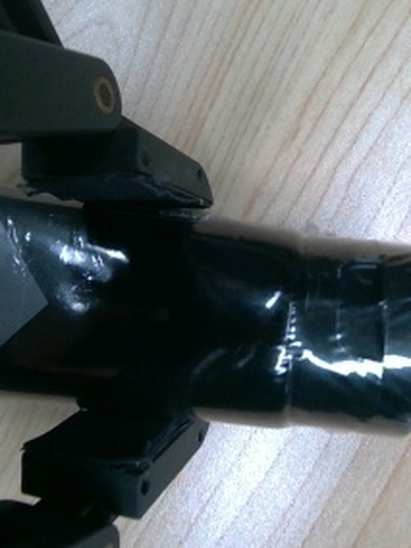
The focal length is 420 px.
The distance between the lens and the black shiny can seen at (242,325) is 7.1 centimetres.
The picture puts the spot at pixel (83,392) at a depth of 7.9 centimetres.
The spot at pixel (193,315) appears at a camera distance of 7.2 centimetres.
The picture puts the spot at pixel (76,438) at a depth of 7.7 centimetres.
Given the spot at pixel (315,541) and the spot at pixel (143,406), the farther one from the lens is the spot at pixel (315,541).
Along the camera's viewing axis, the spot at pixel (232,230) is 7.7 centimetres out.
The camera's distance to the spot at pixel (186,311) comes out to 7.2 centimetres.
